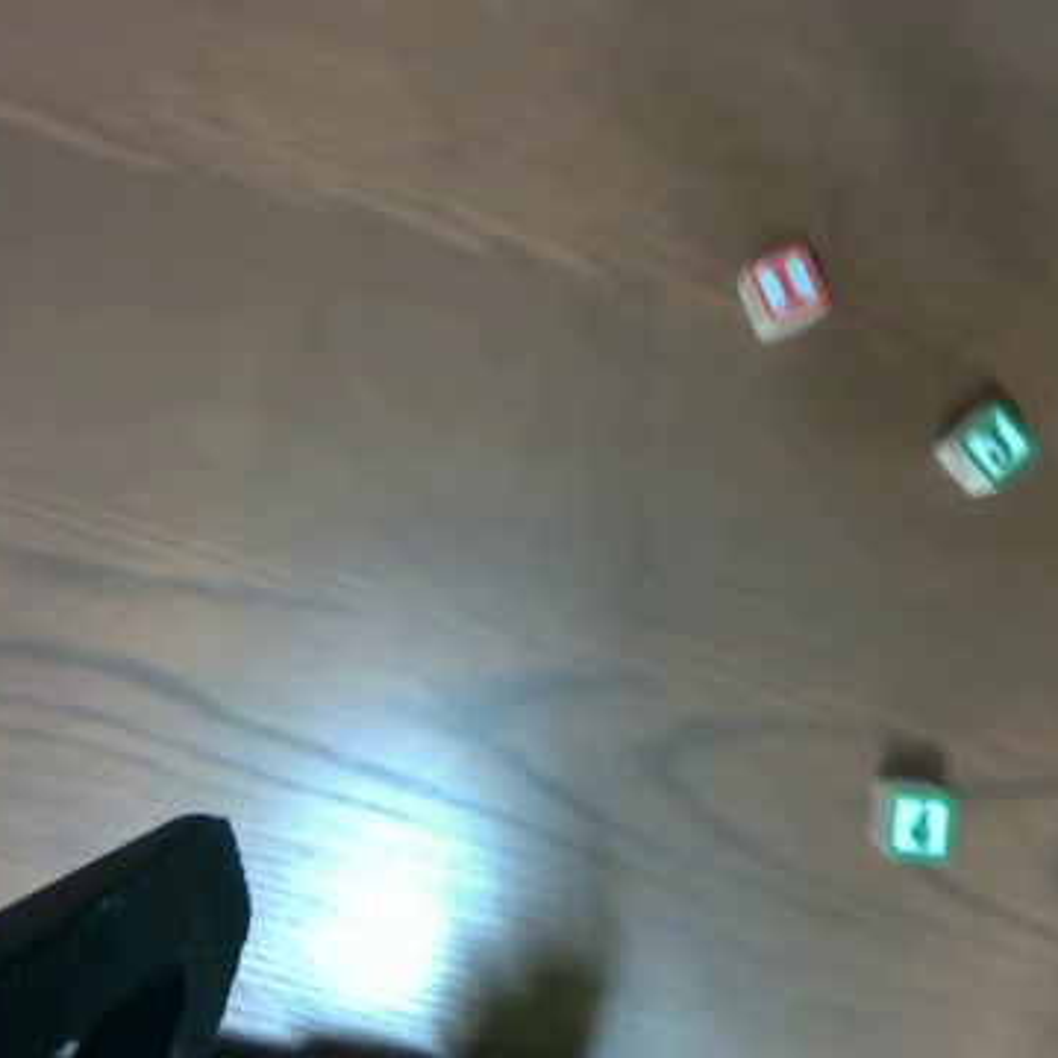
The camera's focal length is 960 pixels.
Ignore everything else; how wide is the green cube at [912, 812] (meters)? About 0.036 meters, judging by the image.
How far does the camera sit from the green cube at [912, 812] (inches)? Estimated at 16.9 inches.
